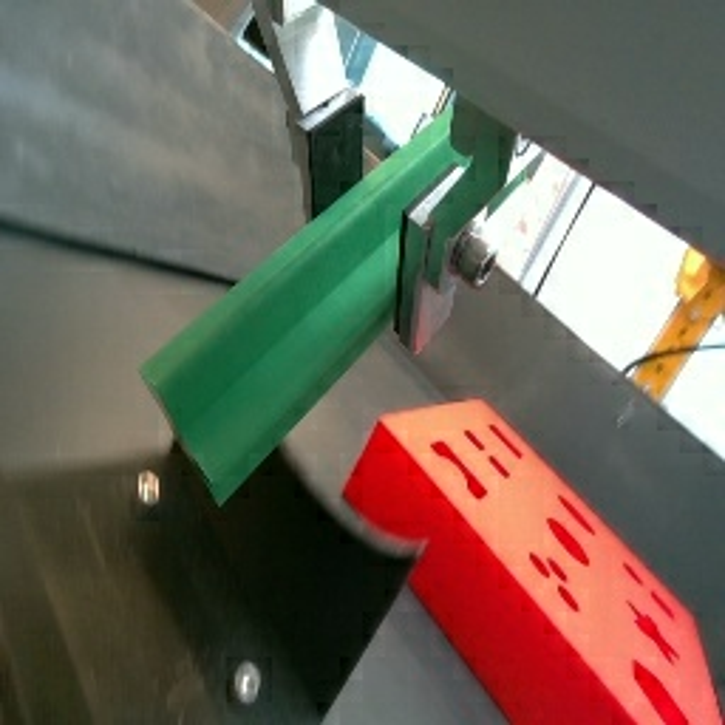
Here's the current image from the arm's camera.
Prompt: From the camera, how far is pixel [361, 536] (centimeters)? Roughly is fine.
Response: Approximately 16 centimetres

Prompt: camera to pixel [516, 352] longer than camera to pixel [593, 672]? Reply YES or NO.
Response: YES

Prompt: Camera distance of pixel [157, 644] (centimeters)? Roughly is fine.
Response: Approximately 15 centimetres

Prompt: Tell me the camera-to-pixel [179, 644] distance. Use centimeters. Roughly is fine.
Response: Approximately 16 centimetres

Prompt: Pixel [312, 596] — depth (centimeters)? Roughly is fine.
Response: Approximately 17 centimetres

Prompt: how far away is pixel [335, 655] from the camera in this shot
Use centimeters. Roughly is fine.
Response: Approximately 17 centimetres

